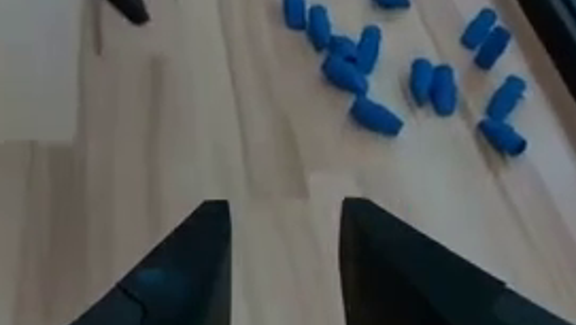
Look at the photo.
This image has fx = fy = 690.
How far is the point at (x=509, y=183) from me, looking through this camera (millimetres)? It's 325 millimetres away.
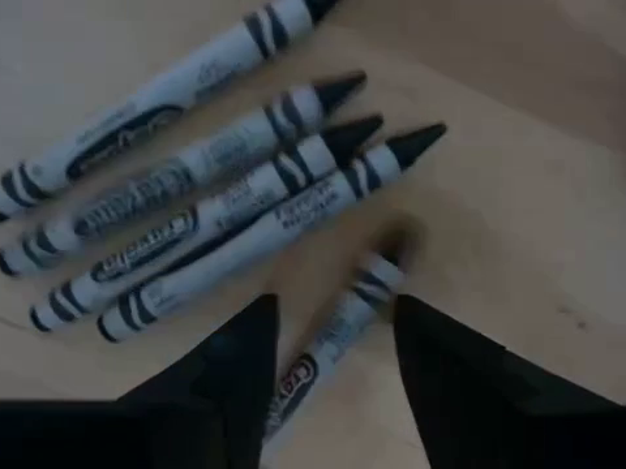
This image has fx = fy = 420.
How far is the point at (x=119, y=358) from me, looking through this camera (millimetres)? It's 104 millimetres away.
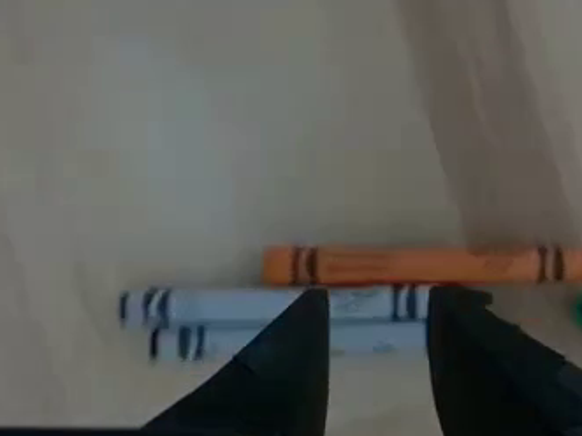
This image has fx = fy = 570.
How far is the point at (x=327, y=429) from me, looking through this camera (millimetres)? It's 145 millimetres away.
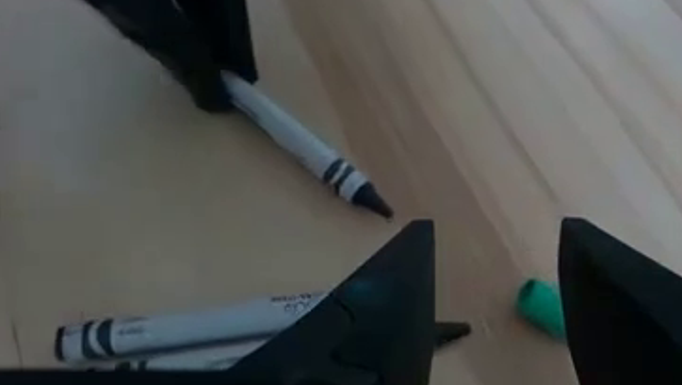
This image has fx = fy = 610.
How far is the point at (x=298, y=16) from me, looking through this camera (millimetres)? It's 218 millimetres away.
